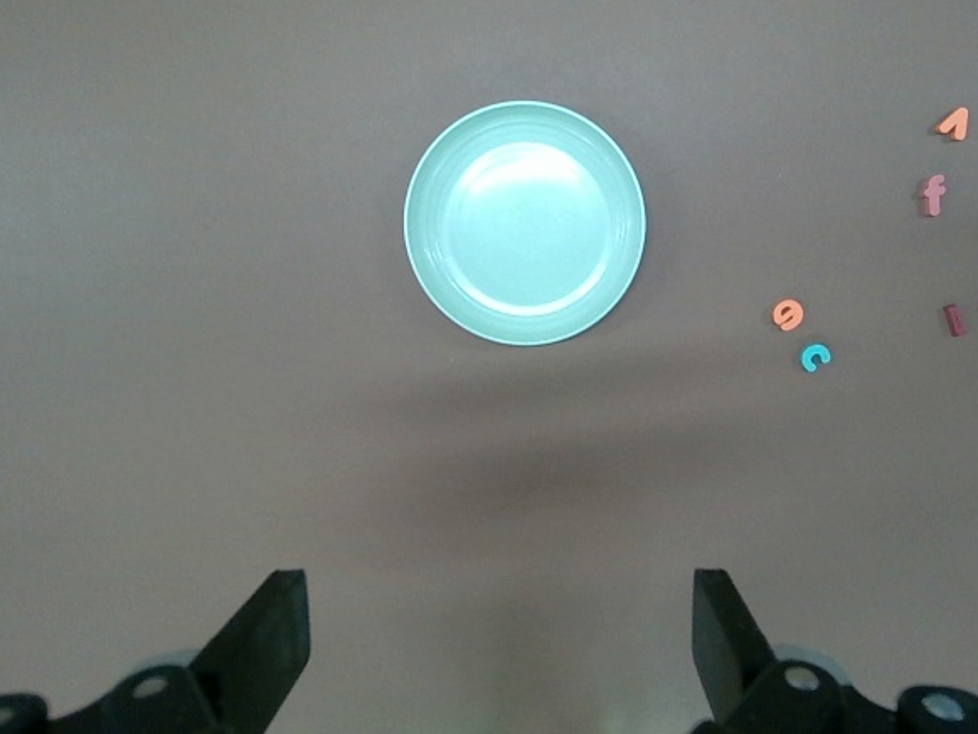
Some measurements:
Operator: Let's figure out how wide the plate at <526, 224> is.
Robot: About 0.196 m.
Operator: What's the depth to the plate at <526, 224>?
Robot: About 0.551 m.
